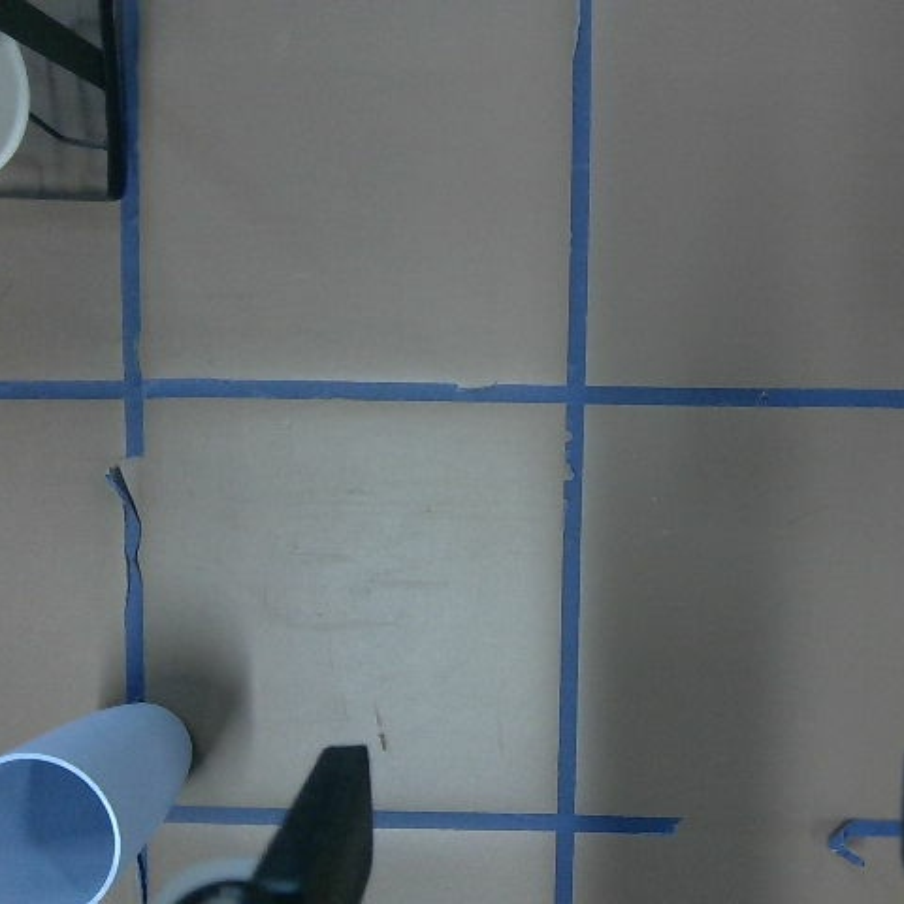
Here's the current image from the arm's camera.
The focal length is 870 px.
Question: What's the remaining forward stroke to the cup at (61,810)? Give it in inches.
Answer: 10.6

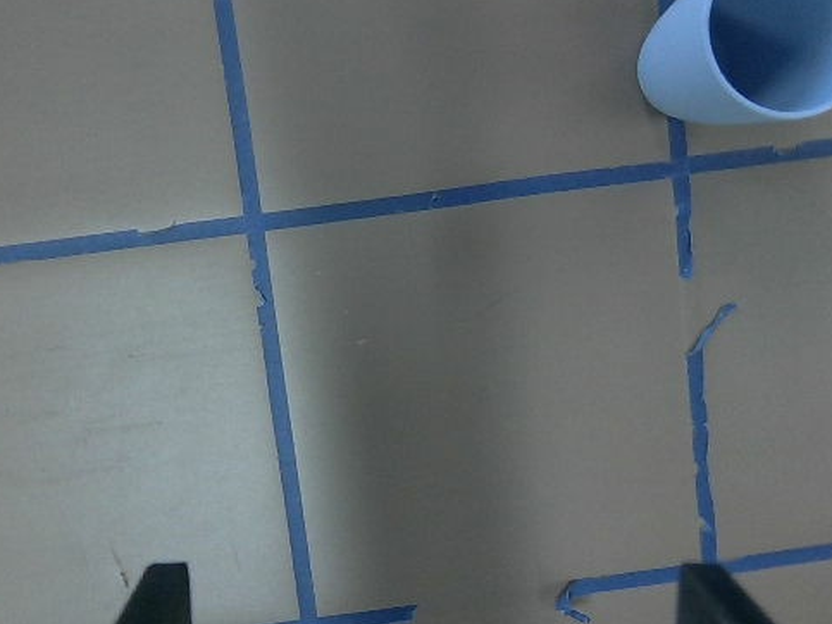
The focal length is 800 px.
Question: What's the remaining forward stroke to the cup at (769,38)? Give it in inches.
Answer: 10.2

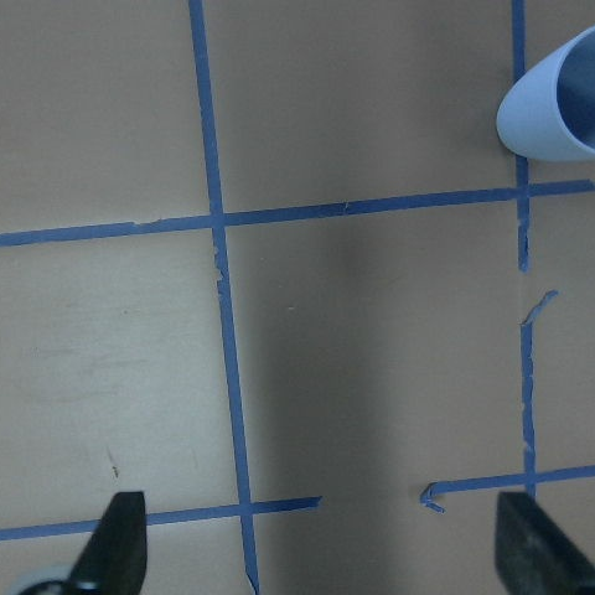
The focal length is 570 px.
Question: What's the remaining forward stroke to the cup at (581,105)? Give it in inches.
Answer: 10.8

